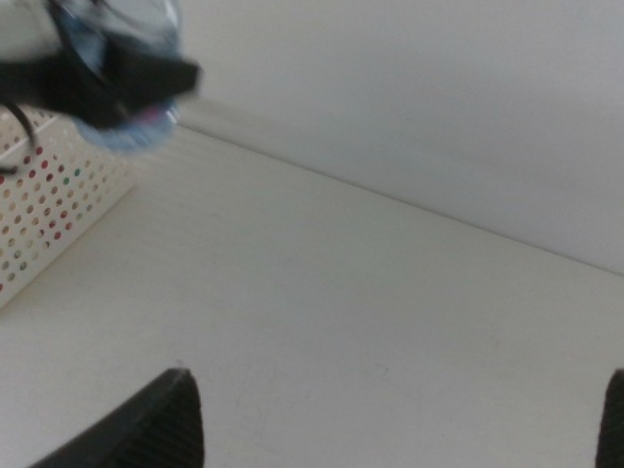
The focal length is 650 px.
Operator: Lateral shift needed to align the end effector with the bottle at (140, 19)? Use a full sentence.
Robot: The arm's lateral step to align the jaws with the bottle at (140, 19) is 5.4 in to the left.
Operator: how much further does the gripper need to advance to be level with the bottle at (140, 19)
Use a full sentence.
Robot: For the fingertips to be even with the bottle at (140, 19), the arm must advance 11.7 in.
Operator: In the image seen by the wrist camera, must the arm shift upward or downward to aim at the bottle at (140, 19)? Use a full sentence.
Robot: Going by the hand-eye camera, the hand must shift toward the bottle at (140, 19) up.
